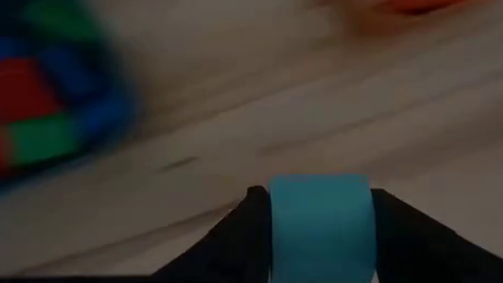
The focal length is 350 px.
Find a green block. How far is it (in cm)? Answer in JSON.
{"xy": [41, 137], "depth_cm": 20.5}
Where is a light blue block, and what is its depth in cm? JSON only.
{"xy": [324, 235], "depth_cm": 9.1}
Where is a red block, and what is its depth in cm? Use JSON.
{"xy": [8, 88], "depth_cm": 19.1}
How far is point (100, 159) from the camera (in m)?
0.235
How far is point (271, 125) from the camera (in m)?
0.249
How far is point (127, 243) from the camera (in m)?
0.237
